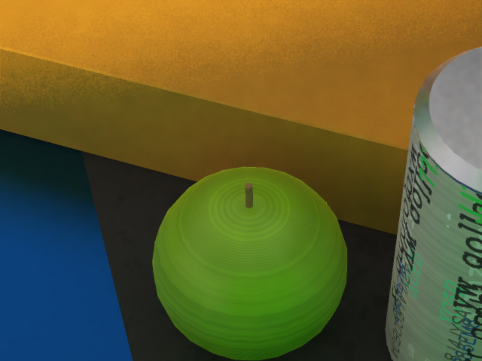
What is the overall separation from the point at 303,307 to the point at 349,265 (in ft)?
0.227

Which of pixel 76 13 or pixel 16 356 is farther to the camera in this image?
pixel 76 13

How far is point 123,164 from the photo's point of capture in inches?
20.06

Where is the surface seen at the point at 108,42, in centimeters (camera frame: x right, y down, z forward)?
(-5.3, -5.5, 48.4)

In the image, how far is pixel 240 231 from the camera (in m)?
0.405

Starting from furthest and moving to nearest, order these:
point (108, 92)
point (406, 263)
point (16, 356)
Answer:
point (108, 92) → point (16, 356) → point (406, 263)

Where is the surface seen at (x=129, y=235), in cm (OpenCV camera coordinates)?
(-4.4, 2.2, 48.4)

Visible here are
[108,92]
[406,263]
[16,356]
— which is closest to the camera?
[406,263]

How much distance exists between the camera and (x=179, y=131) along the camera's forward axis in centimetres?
48.2

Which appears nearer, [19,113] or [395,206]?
[395,206]

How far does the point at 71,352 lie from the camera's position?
17.67 inches

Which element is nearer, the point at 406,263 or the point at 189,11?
the point at 406,263

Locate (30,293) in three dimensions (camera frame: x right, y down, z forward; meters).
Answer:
(-0.081, 0.043, 0.467)

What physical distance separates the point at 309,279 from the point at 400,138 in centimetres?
7.2

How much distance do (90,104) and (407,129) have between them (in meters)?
0.129

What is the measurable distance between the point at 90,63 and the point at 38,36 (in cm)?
2.7

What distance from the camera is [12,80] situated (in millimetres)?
496

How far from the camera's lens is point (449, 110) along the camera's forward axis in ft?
1.172

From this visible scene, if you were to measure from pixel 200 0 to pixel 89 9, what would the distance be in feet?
0.150

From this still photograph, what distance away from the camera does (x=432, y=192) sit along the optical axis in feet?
1.175

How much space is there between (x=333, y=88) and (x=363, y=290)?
3.08 inches

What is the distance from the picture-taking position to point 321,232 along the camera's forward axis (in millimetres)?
413

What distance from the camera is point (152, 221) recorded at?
0.489 metres
